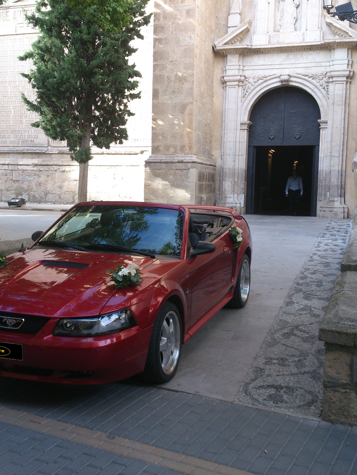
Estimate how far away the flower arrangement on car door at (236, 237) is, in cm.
618.0
